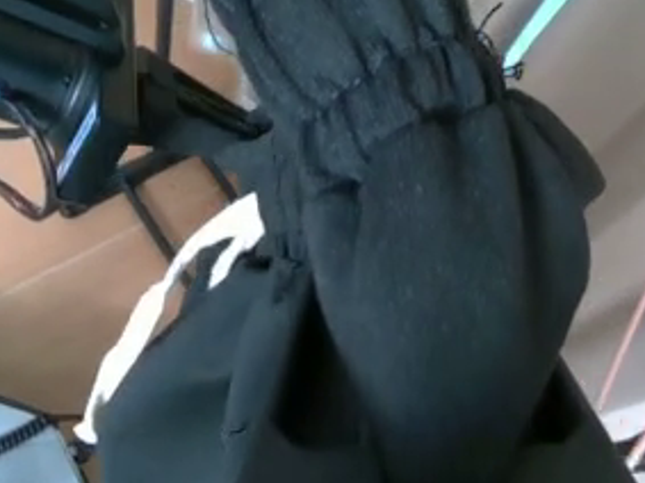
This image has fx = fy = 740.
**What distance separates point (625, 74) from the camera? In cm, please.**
~66.8 cm.

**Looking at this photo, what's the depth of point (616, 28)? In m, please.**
~0.650 m.

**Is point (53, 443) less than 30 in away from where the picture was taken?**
No.

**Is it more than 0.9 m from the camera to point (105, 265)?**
Yes.

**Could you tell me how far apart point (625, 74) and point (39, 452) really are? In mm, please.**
~833 mm.

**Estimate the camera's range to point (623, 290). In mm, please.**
~824 mm.

